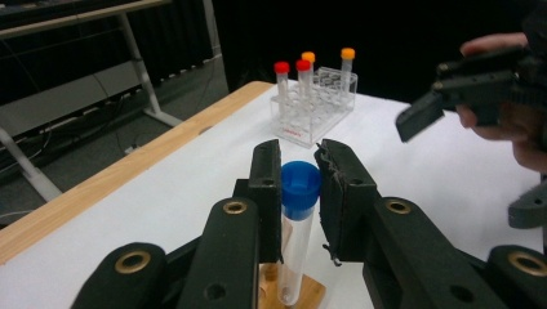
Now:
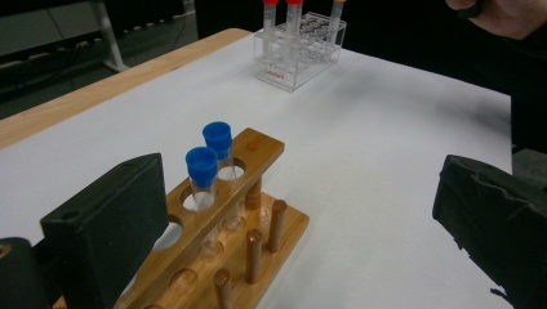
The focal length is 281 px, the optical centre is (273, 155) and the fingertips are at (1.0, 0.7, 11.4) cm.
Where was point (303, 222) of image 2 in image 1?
[319, 293]
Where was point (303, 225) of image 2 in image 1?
[319, 297]
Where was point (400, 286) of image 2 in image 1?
out of view
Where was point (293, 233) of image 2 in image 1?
[309, 305]
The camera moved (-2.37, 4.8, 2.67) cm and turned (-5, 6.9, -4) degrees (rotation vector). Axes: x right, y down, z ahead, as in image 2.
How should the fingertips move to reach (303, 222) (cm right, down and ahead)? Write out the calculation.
Same point in image 1: (319, 293)
Lens distortion: small
With the camera's turn undone = (319, 293) rotated by (5, -6.9, 4) degrees = (275, 264)
Parallax in y = 264 − 222 = 42 px
Pixels from centre = 264 − 155 = 109 px
Depth = (focal length × move down − pixels from centre × move ahead) ÷ parallax = (281 × 4.8 − 109 × 2.67) ÷ 42 = (1348.8 − 291.03) ÷ 42 = 1057.77 ÷ 42 = 25.2 cm
Right of the camera = (x − centre x) × depth ÷ focal length = (303 − 273) × 25.2 ÷ 281 = 2.7 cm
Down from the camera = (y − centre y) × depth ÷ focal length = (222 − 155) × 25.2 ÷ 281 = 6.0 cm
Offset = (right, down, depth) − fingertips = (2.7, 6.0, 25.2) − (1.0, 0.7, 11.4) = (1.7, 5.3, 13.8) cm
If I closed now, would that point be between the fingertips? no
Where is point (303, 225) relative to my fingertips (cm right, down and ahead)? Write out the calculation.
Same point in image 1: (319, 297)
Lens distortion: small
With the camera's turn undone = (319, 297) rotated by (5, -6.9, 4) degrees = (275, 268)
Parallax in y = 268 − 225 = 43 px
Pixels from centre = 268 − 155 = 113 px
Depth = (focal length × move down − pixels from centre × move ahead) ÷ parallax = (281 × 4.8 − 113 × 2.67) ÷ 43 = (1348.8 − 301.71) ÷ 43 = 1047.09 ÷ 43 = 24.4 cm
Right of the camera = (x − centre x) × depth ÷ focal length = (303 − 273) × 24.4 ÷ 281 = 2.6 cm
Down from the camera = (y − centre y) × depth ÷ focal length = (225 − 155) × 24.4 ÷ 281 = 6.1 cm
Offset = (right, down, depth) − fingertips = (2.6, 6.1, 24.4) − (1.0, 0.7, 11.4) = (1.6, 5.4, 13.0) cm
If I closed now, would that point be between the fingertips? no
